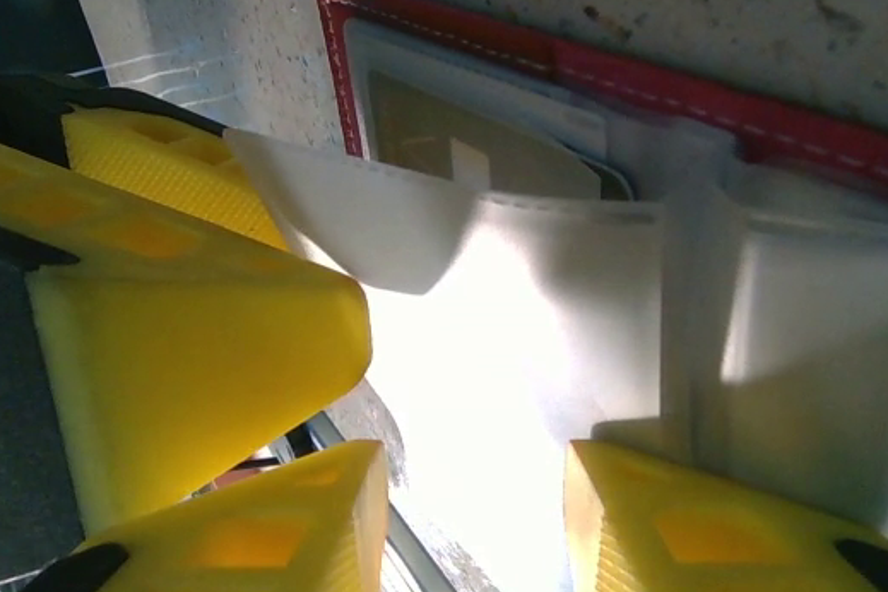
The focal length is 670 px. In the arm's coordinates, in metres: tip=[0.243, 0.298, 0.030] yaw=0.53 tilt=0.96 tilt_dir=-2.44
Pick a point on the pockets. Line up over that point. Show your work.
Pockets: at (498, 319)
Going straight down, the gripper lands at: (545, 429)
Offset right in the picture ≈ -0.009 m
Offset up in the picture ≈ 0.016 m
Picture right, in the arm's axes = (cos(yaw), sin(yaw)) = (cos(0.53), sin(0.53)) = (0.863, 0.506)
Picture up, in the arm's axes = (-sin(yaw), cos(yaw)) = (-0.506, 0.863)
Move = offset right × picture right + offset up × picture up = -0.009 × (0.863, 0.506) + 0.016 × (-0.506, 0.863) = (-0.016, 0.009) m
Target = tip + move = (0.243, 0.298) + (-0.016, 0.009) = (0.227, 0.307) m
Length of the move = √((-0.016)² + 0.009²) = 0.018 m
Already lined up (within 0.02 m)? 0.018 < 0.02, so yes
